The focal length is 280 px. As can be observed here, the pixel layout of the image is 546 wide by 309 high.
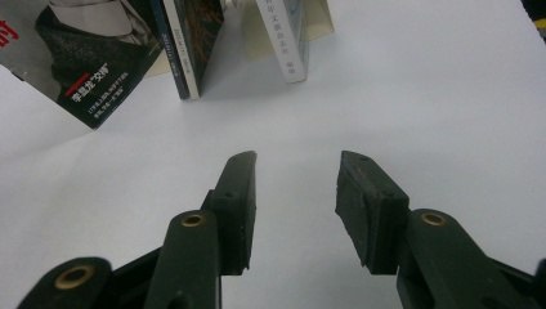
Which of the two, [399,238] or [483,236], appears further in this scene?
[483,236]

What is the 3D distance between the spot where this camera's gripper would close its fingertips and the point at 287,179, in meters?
0.066

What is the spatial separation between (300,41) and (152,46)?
19.6 cm

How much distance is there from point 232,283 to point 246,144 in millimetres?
96

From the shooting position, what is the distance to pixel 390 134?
0.567 ft

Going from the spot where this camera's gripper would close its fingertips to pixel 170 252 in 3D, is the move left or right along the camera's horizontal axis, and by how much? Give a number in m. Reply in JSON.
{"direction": "left", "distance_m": 0.031}

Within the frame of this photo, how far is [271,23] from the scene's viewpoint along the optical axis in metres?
0.186

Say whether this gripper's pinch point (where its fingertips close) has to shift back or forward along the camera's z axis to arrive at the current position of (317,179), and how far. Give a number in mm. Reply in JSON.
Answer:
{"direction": "forward", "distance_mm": 59}

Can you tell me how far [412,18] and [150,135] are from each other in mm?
245

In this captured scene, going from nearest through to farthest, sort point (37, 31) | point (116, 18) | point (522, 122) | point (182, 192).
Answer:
point (522, 122) → point (182, 192) → point (37, 31) → point (116, 18)

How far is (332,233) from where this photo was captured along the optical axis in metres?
0.150

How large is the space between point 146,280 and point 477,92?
20.0cm

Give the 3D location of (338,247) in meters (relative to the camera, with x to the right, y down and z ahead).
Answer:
(0.034, 0.048, 0.145)

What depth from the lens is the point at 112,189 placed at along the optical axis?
227 millimetres

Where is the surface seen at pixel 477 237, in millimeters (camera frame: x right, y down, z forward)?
(94, 38, 128)

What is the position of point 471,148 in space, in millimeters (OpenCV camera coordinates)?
(109, -4, 152)

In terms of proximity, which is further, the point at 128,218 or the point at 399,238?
the point at 128,218

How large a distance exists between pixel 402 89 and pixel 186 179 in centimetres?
16.6

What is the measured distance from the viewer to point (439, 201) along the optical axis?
14.2 centimetres

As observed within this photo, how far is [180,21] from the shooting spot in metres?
0.207

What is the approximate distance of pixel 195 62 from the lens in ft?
0.829

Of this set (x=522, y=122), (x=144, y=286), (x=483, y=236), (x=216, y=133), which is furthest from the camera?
(x=216, y=133)

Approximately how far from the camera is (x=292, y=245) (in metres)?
0.153

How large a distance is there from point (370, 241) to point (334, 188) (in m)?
0.089

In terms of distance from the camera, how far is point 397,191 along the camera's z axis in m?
0.074

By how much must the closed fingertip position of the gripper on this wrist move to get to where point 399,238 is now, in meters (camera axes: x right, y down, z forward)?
(0.024, 0.014, -0.040)

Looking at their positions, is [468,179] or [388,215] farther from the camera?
[468,179]
